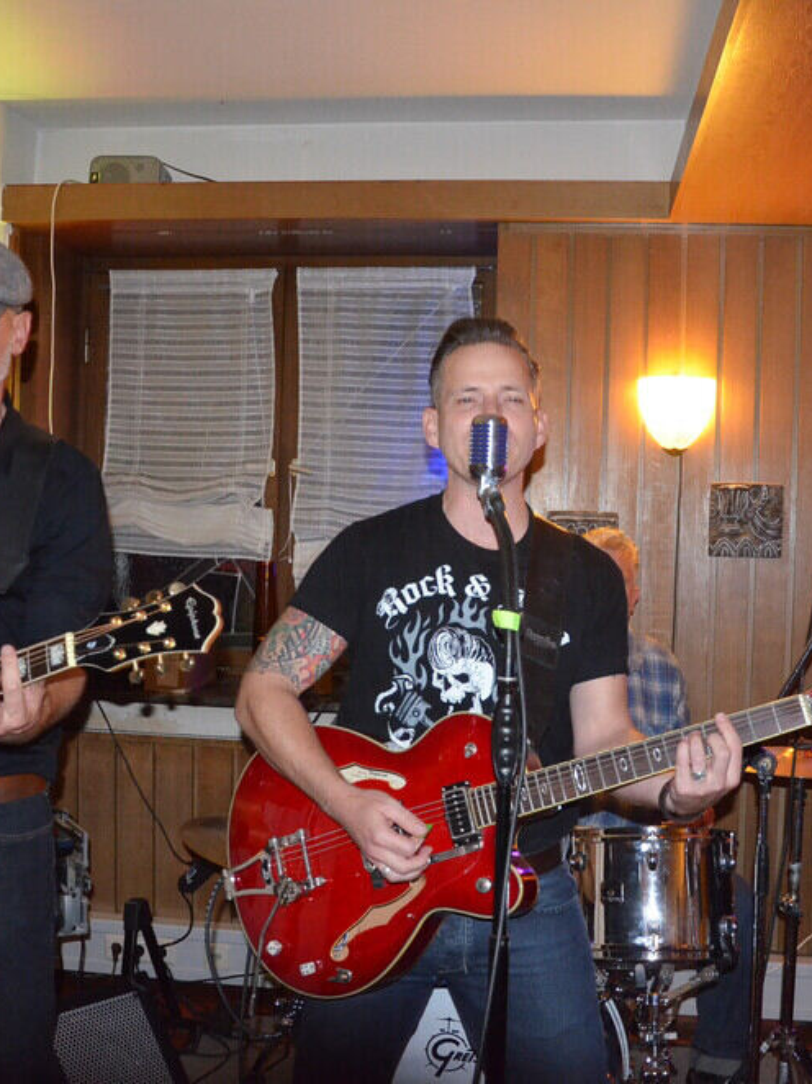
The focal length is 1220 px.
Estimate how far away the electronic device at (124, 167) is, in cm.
355.5
